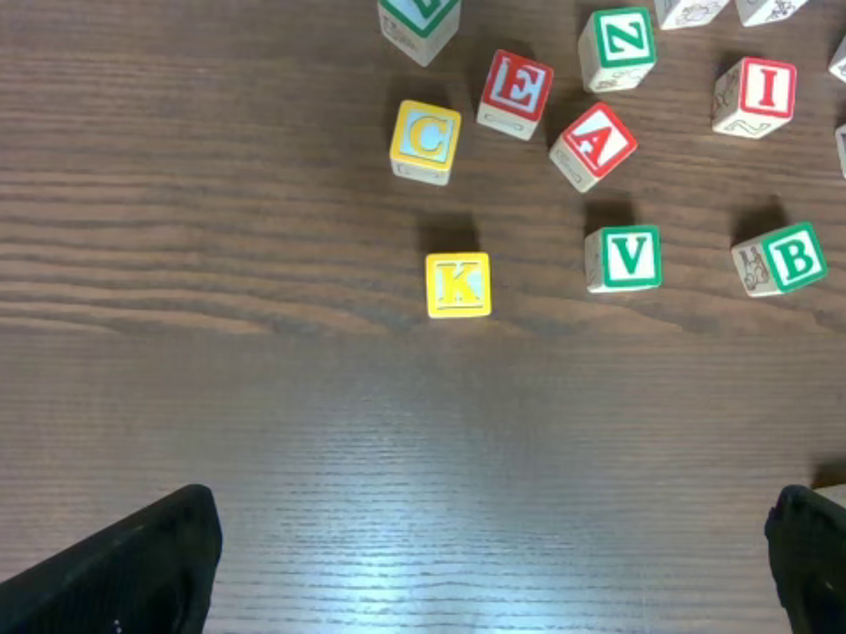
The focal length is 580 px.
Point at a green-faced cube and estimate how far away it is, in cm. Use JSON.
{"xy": [623, 247], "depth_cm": 28.3}
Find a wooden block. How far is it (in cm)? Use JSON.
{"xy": [427, 129], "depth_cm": 27.4}
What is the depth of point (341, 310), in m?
0.298
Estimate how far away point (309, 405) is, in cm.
29.5
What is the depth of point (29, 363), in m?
0.281
